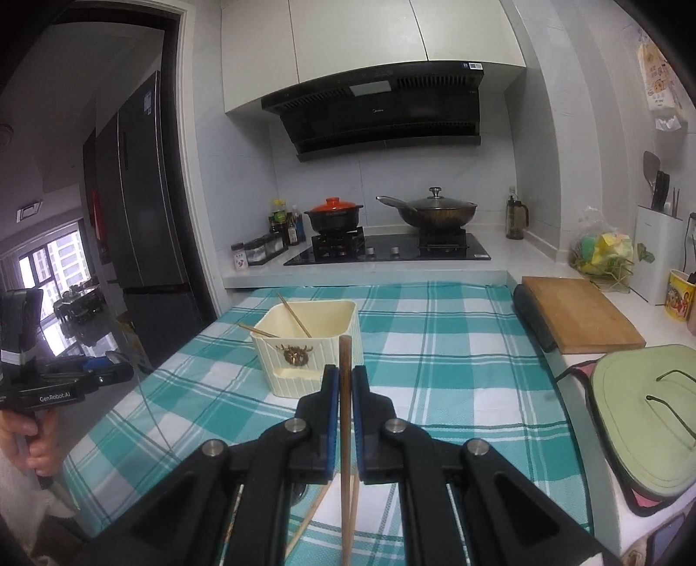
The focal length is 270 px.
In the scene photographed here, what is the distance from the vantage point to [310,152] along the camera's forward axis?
1.150 m

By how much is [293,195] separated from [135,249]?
3.017 feet

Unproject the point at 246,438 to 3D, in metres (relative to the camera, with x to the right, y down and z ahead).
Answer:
(-0.148, 0.210, 0.351)

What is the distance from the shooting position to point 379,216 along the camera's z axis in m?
1.290

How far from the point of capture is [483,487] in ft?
0.150

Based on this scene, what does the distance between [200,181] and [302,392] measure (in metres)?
0.866

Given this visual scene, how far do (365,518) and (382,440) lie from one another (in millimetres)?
251

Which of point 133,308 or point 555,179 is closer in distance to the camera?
point 555,179

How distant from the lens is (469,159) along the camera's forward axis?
102.8cm

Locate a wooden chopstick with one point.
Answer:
[345, 436]

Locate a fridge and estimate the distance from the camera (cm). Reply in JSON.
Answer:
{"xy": [144, 227], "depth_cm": 97.4}

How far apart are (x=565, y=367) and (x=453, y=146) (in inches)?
44.15

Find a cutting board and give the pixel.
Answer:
[579,320]

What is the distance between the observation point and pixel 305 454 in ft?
0.224

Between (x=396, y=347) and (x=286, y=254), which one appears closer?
(x=396, y=347)

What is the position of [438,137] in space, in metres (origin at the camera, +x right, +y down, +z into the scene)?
(0.419, -0.716, 0.961)

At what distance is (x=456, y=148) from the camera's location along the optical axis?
102.6 centimetres

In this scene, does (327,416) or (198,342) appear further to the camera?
(198,342)

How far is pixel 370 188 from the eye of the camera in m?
1.241

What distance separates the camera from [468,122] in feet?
2.774

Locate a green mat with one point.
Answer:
[640,409]
